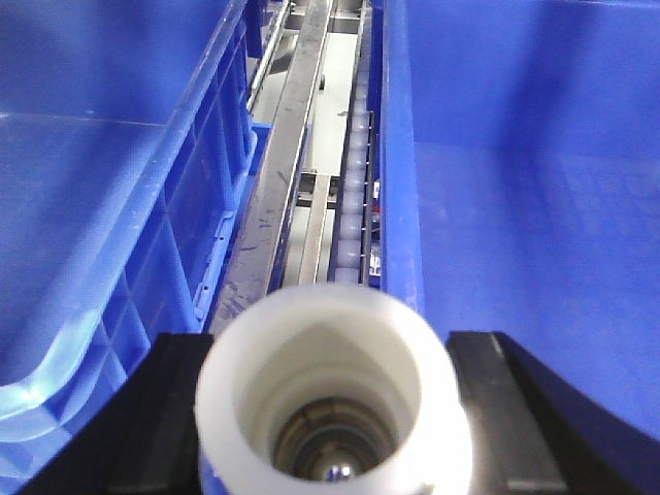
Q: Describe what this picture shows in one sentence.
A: A white, round suction-cup-like tool end is seen in front of two empty-looking blue plastic bins, with metal rails and a row of small pale rollers running between them.
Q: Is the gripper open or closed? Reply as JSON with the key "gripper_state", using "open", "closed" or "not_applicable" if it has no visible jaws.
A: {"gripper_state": "not_applicable"}
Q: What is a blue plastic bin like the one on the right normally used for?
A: It is normally used for storing and carrying items.
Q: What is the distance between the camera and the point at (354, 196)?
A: I'd estimate 53.5 centimeters.
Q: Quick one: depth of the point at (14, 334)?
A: 40.8 centimeters or so.
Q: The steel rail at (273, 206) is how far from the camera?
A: 47.1 centimeters, roughly.
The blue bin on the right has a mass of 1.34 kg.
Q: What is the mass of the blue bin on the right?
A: The blue bin on the right has a mass of 1.34 kg.
